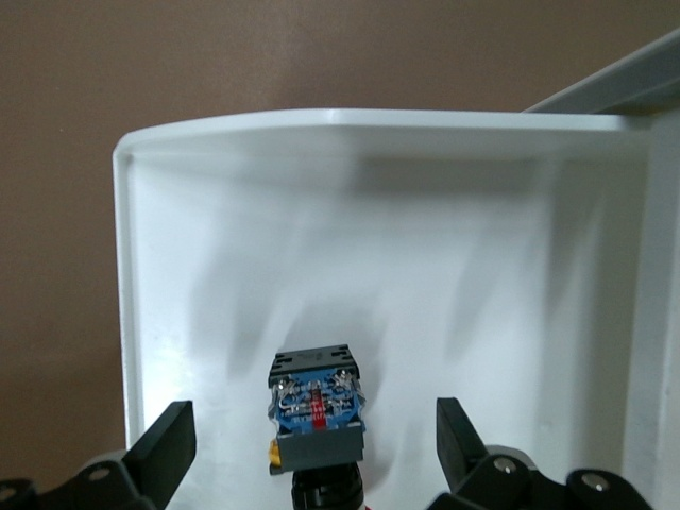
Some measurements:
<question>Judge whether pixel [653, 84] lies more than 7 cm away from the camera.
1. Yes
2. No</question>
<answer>1</answer>
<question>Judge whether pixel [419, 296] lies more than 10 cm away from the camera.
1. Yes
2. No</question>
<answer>1</answer>
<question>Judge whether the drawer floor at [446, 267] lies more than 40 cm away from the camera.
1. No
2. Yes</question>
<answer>1</answer>
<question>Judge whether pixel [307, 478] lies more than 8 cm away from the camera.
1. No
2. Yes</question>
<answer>2</answer>
